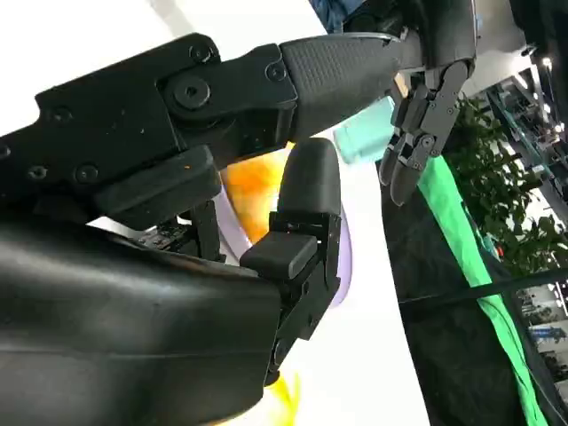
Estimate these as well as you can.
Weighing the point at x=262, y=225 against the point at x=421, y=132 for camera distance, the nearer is the point at x=421, y=132.
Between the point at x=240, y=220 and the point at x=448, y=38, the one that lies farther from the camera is the point at x=240, y=220.
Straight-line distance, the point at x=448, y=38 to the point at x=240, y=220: 15.5 centimetres.
